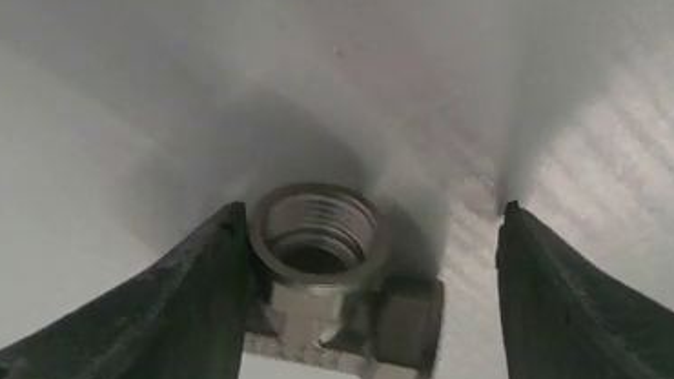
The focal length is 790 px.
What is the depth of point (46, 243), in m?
0.176
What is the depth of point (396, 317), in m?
0.154
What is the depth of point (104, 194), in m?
0.164
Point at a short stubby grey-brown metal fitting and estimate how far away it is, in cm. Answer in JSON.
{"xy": [352, 314], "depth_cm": 15.1}
